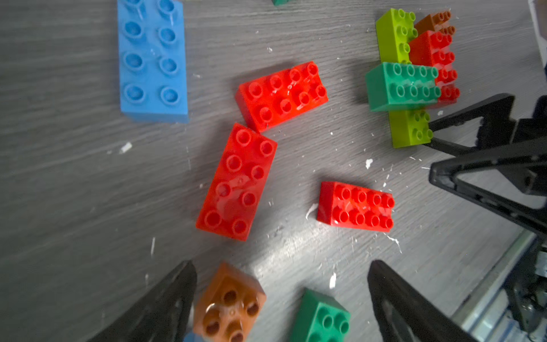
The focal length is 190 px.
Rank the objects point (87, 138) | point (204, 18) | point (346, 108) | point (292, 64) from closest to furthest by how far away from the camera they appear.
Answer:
1. point (87, 138)
2. point (204, 18)
3. point (292, 64)
4. point (346, 108)

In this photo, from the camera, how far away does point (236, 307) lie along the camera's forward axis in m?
0.109

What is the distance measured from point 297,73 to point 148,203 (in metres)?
0.126

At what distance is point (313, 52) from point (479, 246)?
0.322m

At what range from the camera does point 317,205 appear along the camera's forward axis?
0.162 m

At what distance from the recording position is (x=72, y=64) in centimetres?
10.5

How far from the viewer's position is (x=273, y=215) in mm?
145

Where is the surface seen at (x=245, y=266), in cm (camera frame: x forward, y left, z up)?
(13.4, 2.3, -6.7)

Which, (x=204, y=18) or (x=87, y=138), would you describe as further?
(x=204, y=18)

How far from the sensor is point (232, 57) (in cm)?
14.1

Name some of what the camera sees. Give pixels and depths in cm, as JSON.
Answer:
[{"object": "small square orange brick", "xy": [433, 20], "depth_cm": 21.6}, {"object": "red oblong brick", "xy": [438, 59], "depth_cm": 18.0}, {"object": "dark green oblong brick", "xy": [403, 85], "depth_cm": 16.0}]

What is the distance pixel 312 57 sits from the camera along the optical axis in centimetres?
17.0

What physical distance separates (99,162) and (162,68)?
61mm

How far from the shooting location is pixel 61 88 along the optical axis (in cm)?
10.3

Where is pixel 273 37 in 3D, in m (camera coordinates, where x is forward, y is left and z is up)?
(0.155, 0.004, 0.097)

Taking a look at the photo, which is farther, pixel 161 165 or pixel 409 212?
pixel 409 212

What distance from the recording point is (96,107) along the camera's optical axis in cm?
10.8

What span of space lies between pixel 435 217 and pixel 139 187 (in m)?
0.291
